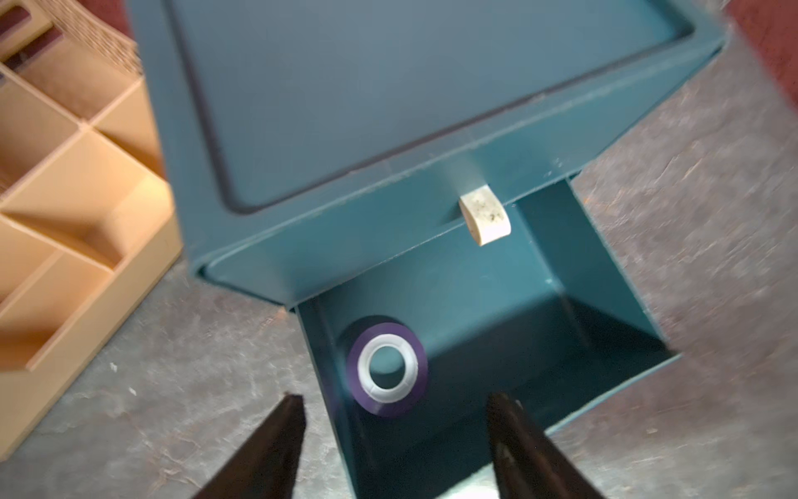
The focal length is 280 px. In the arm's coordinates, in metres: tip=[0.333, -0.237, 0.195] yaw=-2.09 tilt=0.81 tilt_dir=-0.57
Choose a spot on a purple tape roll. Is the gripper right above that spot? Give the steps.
Purple tape roll: at (389, 402)
Where the gripper would land: (386, 379)
Error right in the picture: about 0.002 m
Error up in the picture: about -0.013 m
Picture right, in the arm's axes = (cos(yaw), sin(yaw)) = (cos(-2.09), sin(-2.09)) = (-0.496, -0.868)
Picture up, in the arm's axes = (-sin(yaw), cos(yaw)) = (0.868, -0.496)
Move = error right * picture right + error up * picture up = 0.002 * (-0.496, -0.868) + (-0.013) * (0.868, -0.496) = (-0.012, 0.005) m
Target = tip + move = (0.333, -0.237) + (-0.012, 0.005) = (0.321, -0.232) m
Distance to move = sqrt((-0.012)^2 + 0.005^2) = 0.013 m
Lined up (within 0.02 m)? 0.013 < 0.02, so yes
